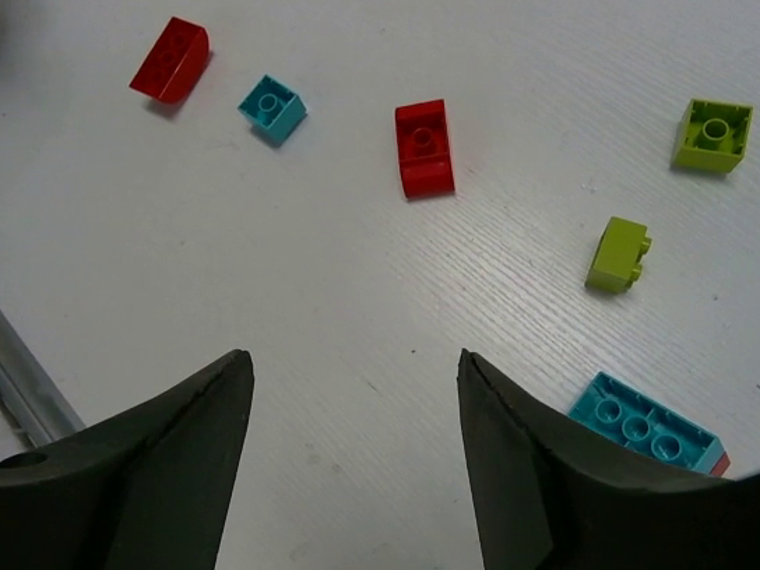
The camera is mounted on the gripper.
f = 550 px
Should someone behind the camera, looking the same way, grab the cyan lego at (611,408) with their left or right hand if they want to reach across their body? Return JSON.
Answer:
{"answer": "left"}
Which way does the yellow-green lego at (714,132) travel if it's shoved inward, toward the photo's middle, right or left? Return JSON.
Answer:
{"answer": "left"}
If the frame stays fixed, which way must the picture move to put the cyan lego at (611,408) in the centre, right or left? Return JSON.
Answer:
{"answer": "left"}
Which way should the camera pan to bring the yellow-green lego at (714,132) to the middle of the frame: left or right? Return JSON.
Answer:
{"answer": "right"}
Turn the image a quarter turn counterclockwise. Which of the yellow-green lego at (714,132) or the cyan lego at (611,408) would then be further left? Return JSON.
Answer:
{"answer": "the yellow-green lego"}
